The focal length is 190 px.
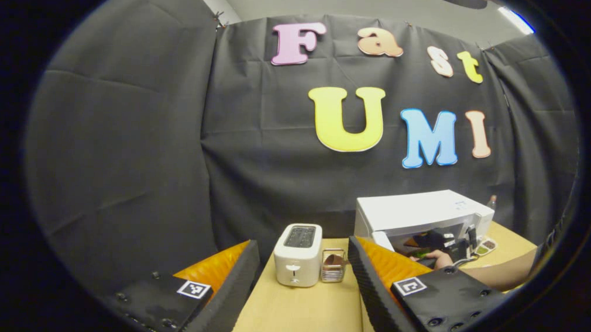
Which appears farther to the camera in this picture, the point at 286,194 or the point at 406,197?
the point at 286,194

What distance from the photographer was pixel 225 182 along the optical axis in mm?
803

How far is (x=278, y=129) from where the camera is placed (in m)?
0.78

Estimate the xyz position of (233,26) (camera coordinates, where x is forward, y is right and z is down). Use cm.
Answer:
(73.4, -36.2, -89.2)

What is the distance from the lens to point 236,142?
2.535 ft

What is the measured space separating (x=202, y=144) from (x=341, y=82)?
71.2 centimetres

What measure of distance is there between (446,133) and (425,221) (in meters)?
0.65

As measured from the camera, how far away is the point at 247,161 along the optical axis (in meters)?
0.78

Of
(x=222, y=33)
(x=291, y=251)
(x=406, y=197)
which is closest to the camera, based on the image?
(x=291, y=251)

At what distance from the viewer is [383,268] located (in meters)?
0.09

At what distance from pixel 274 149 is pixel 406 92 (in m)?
0.71

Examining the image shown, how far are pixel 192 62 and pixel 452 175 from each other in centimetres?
140.9

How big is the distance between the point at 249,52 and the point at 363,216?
0.97m

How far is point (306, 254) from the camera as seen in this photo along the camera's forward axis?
0.46 m

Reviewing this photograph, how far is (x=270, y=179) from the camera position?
78.1 cm

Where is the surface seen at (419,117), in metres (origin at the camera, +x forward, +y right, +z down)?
(0.725, 0.596, -0.259)

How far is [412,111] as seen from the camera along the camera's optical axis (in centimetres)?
72.5

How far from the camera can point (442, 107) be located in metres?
0.71

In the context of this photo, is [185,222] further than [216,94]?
No

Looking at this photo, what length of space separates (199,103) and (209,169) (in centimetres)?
33.7

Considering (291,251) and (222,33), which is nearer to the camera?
(291,251)

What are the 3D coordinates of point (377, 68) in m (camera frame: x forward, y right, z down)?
(0.735, 0.401, -0.538)

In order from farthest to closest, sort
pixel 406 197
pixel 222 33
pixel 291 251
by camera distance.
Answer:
1. pixel 222 33
2. pixel 406 197
3. pixel 291 251
